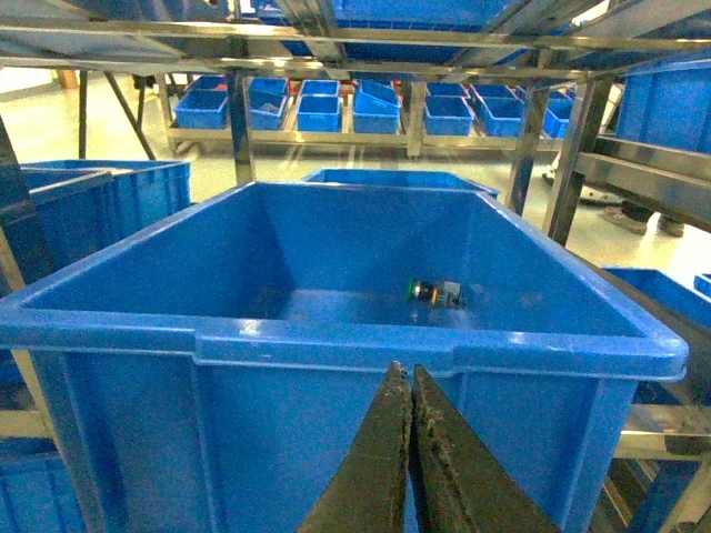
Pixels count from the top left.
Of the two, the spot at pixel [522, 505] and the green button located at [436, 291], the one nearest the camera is the spot at pixel [522, 505].
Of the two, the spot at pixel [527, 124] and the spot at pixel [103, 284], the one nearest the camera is the spot at pixel [103, 284].
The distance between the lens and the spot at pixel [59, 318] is 8.7 inches.
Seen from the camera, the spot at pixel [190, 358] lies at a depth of 8.7 inches.
